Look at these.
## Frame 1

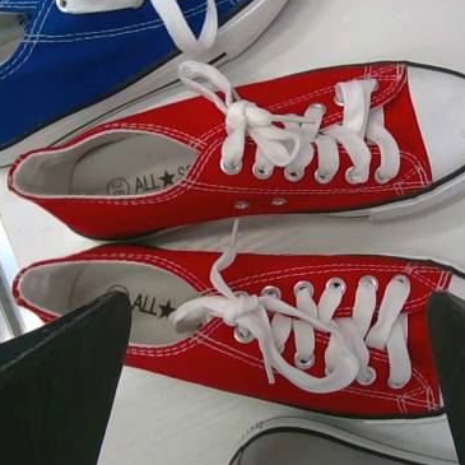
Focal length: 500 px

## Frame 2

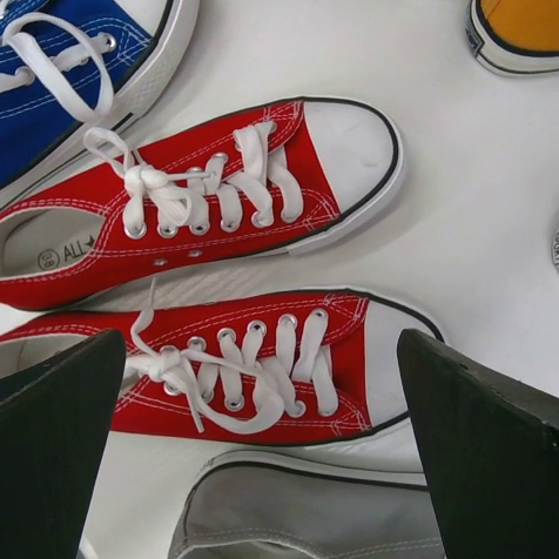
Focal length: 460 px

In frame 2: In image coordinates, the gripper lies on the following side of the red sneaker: right.
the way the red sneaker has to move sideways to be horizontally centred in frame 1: left.
